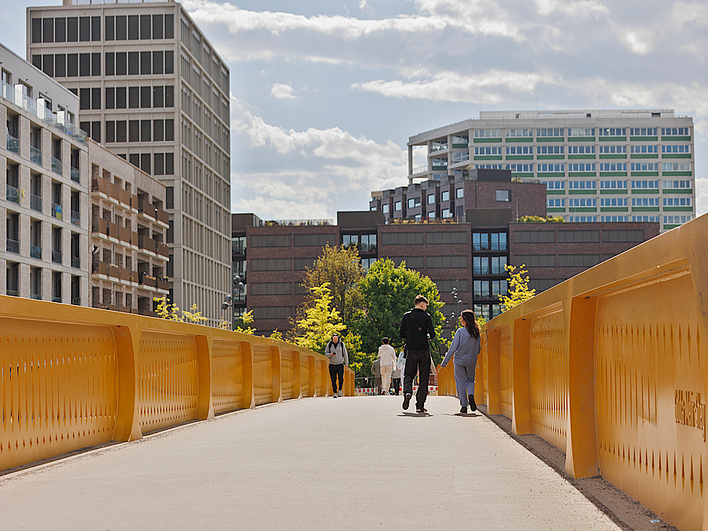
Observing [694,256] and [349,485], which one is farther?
[349,485]

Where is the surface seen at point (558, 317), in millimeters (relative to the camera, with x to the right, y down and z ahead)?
(1633, 415, 7281)

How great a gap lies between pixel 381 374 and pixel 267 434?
2454 centimetres

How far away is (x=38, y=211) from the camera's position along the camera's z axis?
56.1m

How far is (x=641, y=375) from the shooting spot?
4930mm

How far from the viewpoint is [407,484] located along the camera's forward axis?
5820mm

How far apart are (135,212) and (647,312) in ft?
237

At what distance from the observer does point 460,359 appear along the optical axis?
1377cm

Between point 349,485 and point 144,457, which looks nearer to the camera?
point 349,485

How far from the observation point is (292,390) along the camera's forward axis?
21.6 meters

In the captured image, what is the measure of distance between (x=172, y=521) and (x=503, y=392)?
25.3 ft

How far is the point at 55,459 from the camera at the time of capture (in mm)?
7305

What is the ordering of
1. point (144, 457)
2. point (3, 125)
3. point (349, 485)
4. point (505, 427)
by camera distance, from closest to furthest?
point (349, 485) < point (144, 457) < point (505, 427) < point (3, 125)

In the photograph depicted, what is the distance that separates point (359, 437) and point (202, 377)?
383cm

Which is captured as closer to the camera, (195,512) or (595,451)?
(195,512)

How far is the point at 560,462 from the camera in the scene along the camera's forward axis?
269 inches

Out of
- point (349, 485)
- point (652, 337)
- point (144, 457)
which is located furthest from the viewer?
point (144, 457)

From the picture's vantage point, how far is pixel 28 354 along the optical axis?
6.92 meters

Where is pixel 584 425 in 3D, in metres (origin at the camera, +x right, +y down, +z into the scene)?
(1.55, 1.07, 6.10)

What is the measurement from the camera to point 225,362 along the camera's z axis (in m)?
13.5

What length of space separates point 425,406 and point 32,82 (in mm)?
52612

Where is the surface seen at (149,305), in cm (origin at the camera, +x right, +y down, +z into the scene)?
(-1744, 343, 7775)

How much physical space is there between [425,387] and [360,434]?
14.7ft
